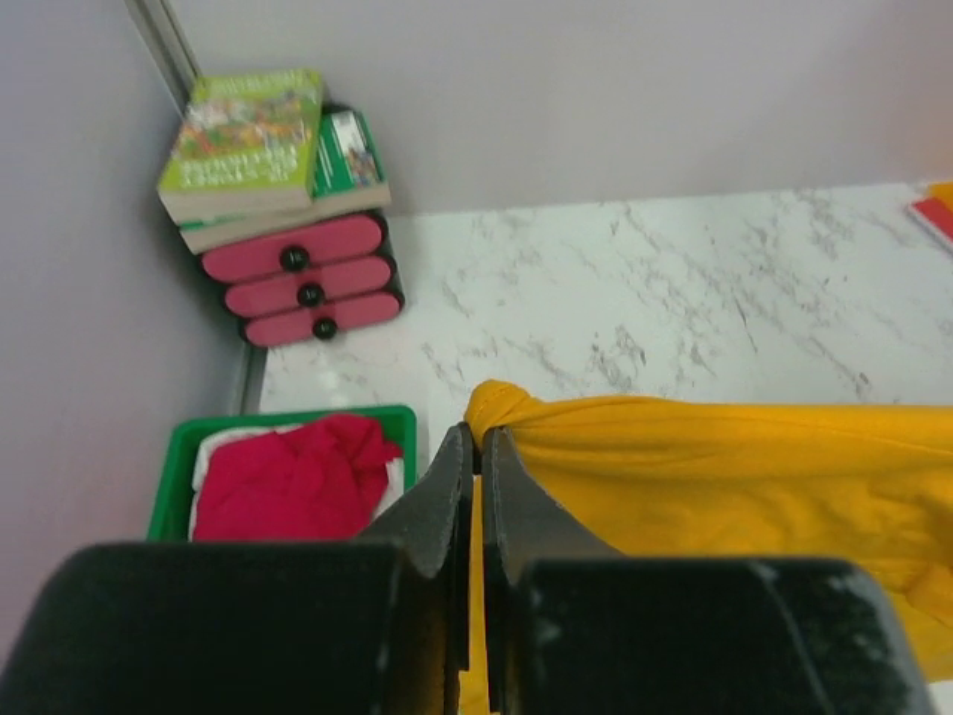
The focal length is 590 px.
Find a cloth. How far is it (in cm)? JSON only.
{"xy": [308, 483], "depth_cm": 54.5}
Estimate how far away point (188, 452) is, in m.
0.58
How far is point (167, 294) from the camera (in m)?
0.59
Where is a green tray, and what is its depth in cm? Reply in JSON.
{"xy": [398, 420], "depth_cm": 59.6}
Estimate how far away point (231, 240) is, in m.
0.56
